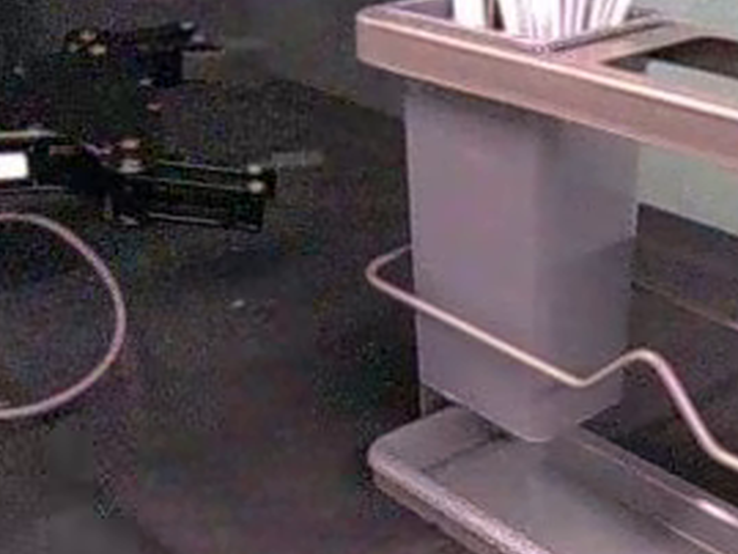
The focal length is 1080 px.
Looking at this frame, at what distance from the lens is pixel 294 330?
1.565 feet

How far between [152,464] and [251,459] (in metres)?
0.036

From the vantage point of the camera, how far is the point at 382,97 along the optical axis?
949 mm

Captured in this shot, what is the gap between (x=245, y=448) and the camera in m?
0.401

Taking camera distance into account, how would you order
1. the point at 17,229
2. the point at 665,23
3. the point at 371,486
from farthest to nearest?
1. the point at 17,229
2. the point at 371,486
3. the point at 665,23

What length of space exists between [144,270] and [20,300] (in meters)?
0.058

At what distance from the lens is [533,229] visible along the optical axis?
292mm

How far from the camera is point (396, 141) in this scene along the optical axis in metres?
0.680

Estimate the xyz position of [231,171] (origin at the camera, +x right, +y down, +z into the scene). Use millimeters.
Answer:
(-46, -36, 387)

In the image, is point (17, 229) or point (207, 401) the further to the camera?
point (17, 229)

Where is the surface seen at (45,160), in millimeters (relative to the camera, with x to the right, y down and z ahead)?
(-110, -39, 390)

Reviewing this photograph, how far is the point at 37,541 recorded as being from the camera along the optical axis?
1.193 feet

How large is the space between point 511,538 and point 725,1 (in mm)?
656

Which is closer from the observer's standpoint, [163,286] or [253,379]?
[253,379]

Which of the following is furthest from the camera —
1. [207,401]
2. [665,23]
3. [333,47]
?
[333,47]

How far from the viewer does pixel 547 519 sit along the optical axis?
13.66 inches

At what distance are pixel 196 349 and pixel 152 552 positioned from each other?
0.411 feet

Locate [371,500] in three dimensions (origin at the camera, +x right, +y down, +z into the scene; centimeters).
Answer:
(0.1, 7.7, 36.9)

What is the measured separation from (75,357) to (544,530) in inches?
8.63

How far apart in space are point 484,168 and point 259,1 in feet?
2.014

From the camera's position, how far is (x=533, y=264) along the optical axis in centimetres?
29.7

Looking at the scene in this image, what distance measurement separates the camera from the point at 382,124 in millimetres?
711

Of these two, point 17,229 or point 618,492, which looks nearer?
point 618,492
